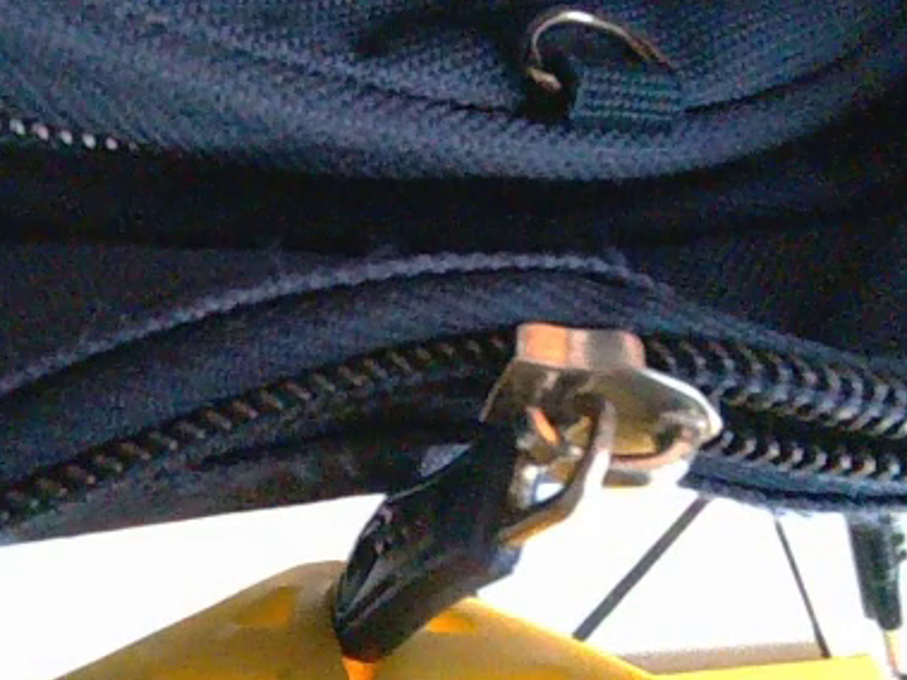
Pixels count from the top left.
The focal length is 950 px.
finger alignment to the zipper track @ (769, 386):
1.3 in right, 1.2 in up.
camera depth of the zipper track @ (769, 386):
3.0 in.
